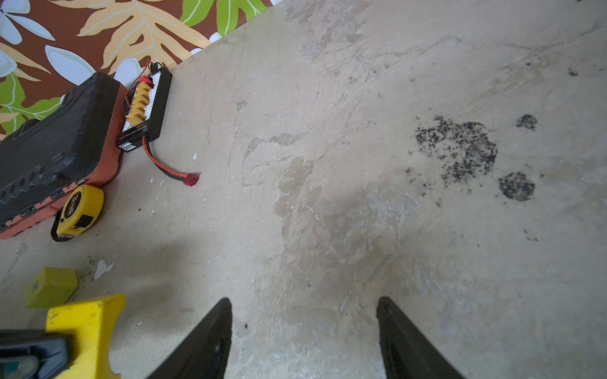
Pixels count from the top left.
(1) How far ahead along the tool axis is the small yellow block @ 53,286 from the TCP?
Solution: 10.7 cm
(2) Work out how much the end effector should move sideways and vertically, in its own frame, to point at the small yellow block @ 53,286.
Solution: 27.4 cm to the left, 10.9 cm down
